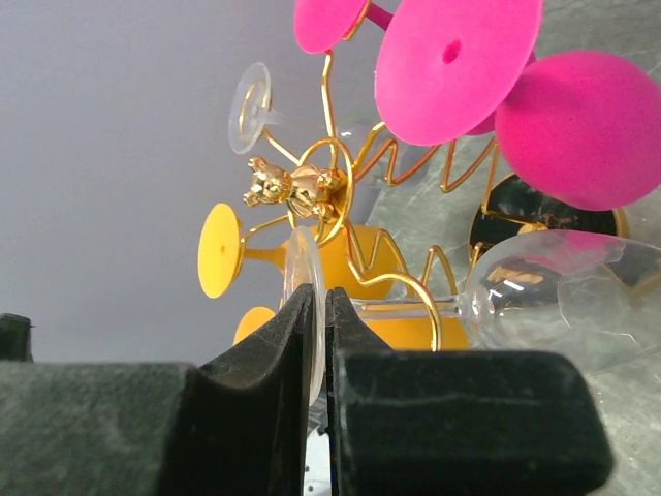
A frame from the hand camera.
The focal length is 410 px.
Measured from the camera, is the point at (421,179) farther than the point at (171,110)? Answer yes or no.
yes
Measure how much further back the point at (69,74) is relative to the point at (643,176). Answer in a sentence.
The distance from the camera to the point at (69,74) minus the distance to the point at (643,176) comes out to 18.5 cm.
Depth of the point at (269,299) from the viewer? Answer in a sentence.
The distance from the camera to the point at (269,299) is 66.8 cm.
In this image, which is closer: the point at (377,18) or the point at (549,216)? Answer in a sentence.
In the comparison between the point at (377,18) and the point at (549,216), the closer to the camera is the point at (377,18).
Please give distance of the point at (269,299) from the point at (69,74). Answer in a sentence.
The straight-line distance between the point at (269,299) and the point at (69,74) is 40.3 cm.
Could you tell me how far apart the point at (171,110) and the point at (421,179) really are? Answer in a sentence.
A string stretched from the point at (171,110) to the point at (421,179) would measure 32.7 cm.
